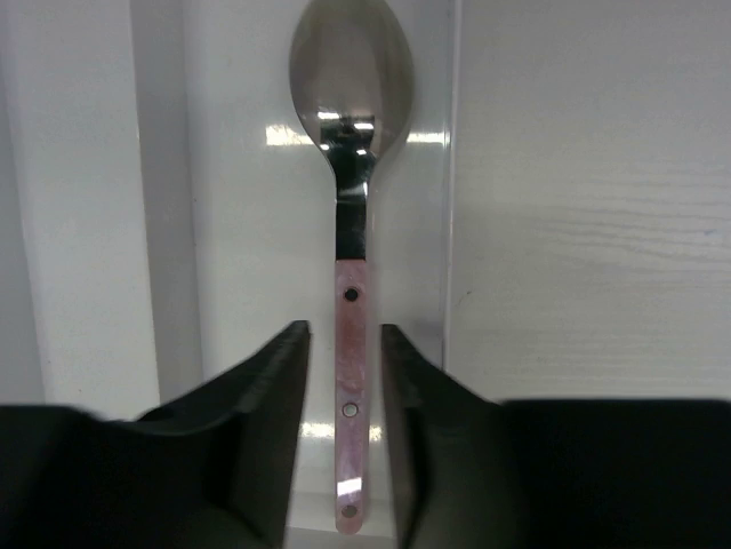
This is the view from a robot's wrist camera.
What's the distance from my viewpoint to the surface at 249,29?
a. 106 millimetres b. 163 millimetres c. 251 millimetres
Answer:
b.
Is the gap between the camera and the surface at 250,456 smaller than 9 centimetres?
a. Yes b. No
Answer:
a.
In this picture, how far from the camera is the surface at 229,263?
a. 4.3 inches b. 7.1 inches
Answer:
b.
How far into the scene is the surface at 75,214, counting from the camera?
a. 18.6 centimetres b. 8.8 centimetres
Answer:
a.
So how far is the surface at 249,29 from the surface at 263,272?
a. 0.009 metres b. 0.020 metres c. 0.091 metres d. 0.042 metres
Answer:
c.
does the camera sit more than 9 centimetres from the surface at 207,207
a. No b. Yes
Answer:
b.
